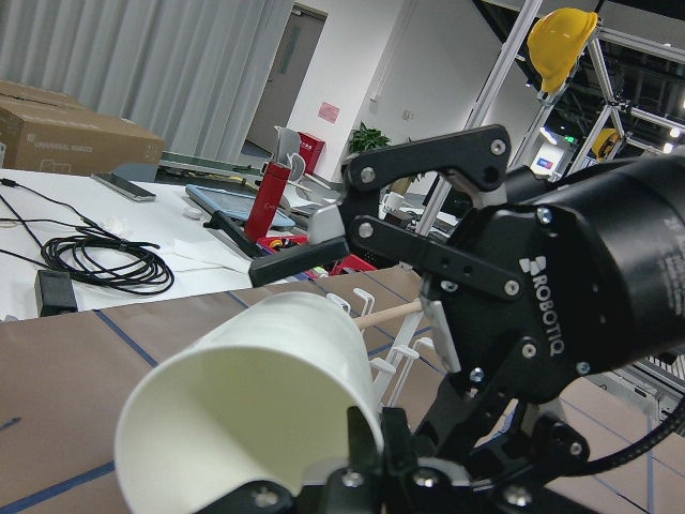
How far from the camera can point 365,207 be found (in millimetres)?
184

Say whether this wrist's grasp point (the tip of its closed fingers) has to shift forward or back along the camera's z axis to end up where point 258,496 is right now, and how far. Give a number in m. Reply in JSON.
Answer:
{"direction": "back", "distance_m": 0.057}

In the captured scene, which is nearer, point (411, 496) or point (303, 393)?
point (411, 496)

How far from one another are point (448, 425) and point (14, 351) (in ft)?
1.67

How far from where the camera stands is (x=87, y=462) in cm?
44.4

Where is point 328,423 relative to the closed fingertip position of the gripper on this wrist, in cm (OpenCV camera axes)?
(-1.9, 1.0, 4.4)

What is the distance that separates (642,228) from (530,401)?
0.08 m

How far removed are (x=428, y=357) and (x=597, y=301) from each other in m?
0.79

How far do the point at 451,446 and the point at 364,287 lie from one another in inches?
37.87

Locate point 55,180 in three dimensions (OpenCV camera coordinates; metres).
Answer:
(-0.701, -0.190, 1.198)

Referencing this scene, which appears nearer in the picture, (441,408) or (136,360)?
(441,408)

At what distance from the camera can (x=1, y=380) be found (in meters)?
0.49

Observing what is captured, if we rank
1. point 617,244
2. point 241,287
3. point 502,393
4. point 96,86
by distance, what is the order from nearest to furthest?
1. point 617,244
2. point 502,393
3. point 241,287
4. point 96,86

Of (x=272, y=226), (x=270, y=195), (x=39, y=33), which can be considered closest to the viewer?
(x=270, y=195)

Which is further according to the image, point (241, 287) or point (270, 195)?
point (270, 195)

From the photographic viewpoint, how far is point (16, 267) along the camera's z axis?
0.81m

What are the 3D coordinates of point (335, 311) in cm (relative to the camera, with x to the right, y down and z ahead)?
(-0.4, 2.2, 20.7)

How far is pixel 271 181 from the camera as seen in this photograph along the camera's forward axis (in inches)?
51.57

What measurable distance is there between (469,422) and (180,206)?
1318mm

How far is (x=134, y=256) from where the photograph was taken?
1001mm

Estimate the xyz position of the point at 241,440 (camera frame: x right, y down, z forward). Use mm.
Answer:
(-41, 72, 198)

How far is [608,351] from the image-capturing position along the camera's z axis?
188mm

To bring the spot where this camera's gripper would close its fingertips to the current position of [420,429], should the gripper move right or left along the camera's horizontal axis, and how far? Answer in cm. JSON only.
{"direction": "right", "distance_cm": 2.1}

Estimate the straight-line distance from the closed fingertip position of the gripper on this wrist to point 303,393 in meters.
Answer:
0.06

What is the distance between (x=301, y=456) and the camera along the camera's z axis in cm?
19.8

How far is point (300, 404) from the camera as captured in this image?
209 millimetres

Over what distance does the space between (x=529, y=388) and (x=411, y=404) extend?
23.19 inches
